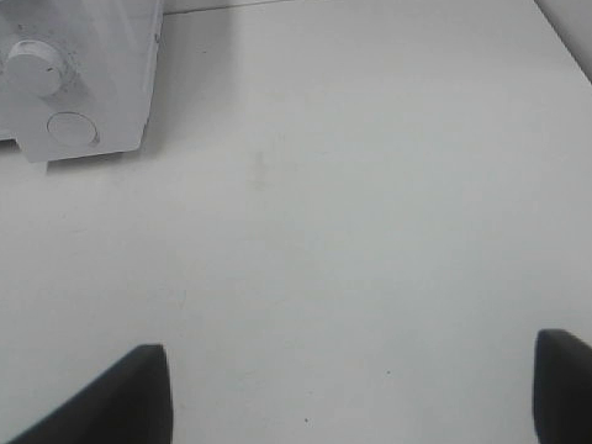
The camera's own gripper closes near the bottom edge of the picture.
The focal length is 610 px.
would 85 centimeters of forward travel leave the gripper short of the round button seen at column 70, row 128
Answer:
No.
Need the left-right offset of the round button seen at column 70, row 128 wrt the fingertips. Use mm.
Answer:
Roughly 210 millimeters to the left.
